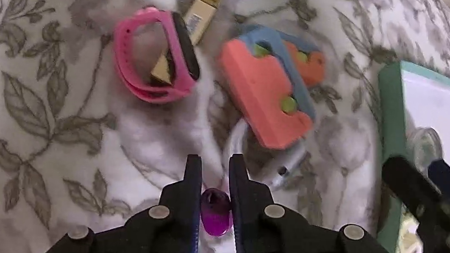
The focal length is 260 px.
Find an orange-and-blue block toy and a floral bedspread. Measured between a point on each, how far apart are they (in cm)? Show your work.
Orange-and-blue block toy: pixel (272, 88), depth ≈ 14.6 cm
Floral bedspread: pixel (1, 59), depth ≈ 14.5 cm
Gap across the image ≈ 19.2 cm
Depth gap = 14.6 - 14.5 = 0.1 cm
Total distance = √(gap across the image² + depth gap²) = √(19.2² + 0.1²) = 19.2 cm
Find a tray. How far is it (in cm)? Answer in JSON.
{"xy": [391, 102], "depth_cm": 20.3}
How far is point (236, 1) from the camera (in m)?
0.199
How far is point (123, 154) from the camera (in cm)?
15.7
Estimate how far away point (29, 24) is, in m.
0.155
